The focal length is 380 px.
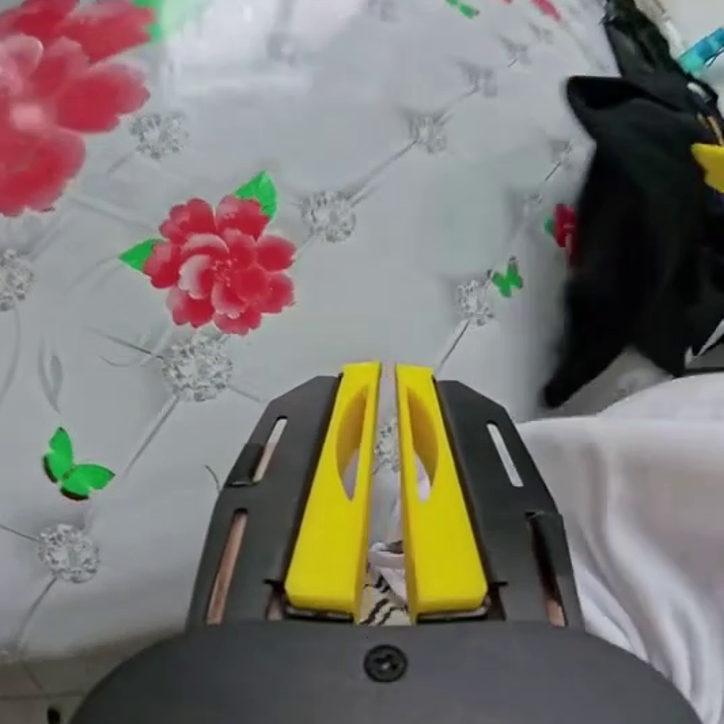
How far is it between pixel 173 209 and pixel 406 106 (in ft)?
0.552

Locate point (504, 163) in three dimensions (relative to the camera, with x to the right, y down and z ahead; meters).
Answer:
(0.108, -0.156, 0.261)

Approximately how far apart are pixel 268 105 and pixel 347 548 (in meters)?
0.223

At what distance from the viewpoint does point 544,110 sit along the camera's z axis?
295mm

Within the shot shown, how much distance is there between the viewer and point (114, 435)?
14.9 cm

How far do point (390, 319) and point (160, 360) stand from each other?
0.120 metres

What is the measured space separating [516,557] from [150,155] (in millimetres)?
220

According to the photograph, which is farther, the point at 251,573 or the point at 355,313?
the point at 355,313

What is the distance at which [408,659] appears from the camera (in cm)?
4.5

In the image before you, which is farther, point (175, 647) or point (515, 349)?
point (515, 349)

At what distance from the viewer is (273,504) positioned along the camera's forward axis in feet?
0.248

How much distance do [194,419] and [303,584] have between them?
123 mm

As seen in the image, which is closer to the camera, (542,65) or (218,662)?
(218,662)

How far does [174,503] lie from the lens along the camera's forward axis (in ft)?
0.514

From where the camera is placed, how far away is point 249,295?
180 mm

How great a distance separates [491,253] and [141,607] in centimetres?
29.2

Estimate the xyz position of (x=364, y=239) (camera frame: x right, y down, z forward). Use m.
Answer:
(0.001, -0.068, 0.207)

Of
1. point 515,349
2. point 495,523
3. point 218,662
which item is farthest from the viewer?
point 515,349

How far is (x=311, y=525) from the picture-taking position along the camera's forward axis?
72 millimetres

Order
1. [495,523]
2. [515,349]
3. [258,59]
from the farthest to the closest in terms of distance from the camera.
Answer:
[515,349], [258,59], [495,523]

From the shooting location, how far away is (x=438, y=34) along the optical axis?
246 mm

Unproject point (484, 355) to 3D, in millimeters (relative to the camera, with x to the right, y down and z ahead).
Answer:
(78, -5, 236)

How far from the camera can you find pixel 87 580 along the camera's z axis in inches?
5.29
